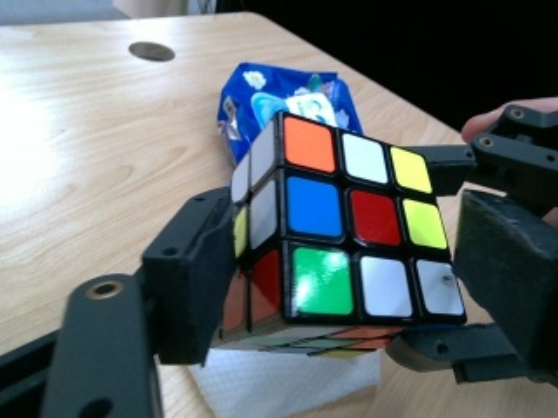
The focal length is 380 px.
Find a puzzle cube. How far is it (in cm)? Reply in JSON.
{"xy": [346, 279], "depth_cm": 10.0}
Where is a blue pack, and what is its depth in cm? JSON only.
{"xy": [265, 89], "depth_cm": 35.3}
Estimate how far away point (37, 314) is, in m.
0.191
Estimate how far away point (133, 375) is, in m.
0.050
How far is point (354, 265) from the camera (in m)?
0.103
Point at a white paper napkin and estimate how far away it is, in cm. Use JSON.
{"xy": [255, 385], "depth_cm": 19.7}
